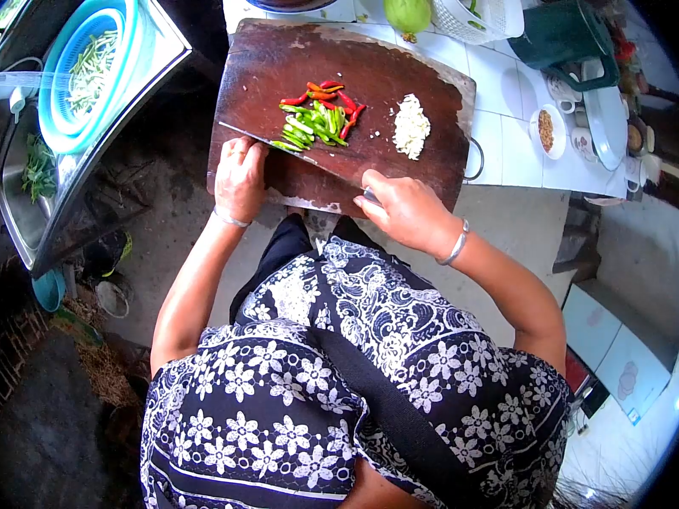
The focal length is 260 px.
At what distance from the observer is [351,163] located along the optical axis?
1.234 feet

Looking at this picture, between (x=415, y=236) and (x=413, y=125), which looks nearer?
(x=415, y=236)

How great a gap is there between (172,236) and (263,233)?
0.49 metres

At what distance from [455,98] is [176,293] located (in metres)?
0.52

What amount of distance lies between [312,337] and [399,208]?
15.9 cm

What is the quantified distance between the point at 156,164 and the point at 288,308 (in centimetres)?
117.1

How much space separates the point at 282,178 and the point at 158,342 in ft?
0.96

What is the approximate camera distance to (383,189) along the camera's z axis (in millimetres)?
275

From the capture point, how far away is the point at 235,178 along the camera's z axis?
0.30 meters

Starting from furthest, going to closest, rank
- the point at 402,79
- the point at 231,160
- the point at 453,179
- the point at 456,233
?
the point at 453,179, the point at 402,79, the point at 231,160, the point at 456,233

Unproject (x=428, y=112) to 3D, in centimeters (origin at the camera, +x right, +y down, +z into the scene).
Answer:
(14.8, -22.6, 35.8)

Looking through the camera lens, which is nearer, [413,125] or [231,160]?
[231,160]

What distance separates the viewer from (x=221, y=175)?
1.004 ft

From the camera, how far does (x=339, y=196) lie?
395mm

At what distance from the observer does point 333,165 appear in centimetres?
37.5

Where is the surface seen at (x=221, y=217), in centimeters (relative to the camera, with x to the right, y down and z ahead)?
(-16.1, -5.1, 32.9)

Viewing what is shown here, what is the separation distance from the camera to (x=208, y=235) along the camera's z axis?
316 mm

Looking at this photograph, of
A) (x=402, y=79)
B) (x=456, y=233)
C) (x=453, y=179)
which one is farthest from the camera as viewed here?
(x=453, y=179)

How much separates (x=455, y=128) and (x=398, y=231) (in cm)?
24.8

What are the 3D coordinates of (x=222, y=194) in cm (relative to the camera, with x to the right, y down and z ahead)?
(-15.5, -8.0, 31.5)

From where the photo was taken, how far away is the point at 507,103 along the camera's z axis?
0.40 meters

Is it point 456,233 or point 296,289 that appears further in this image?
point 296,289

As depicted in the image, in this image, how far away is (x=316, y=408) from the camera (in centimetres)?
14.0
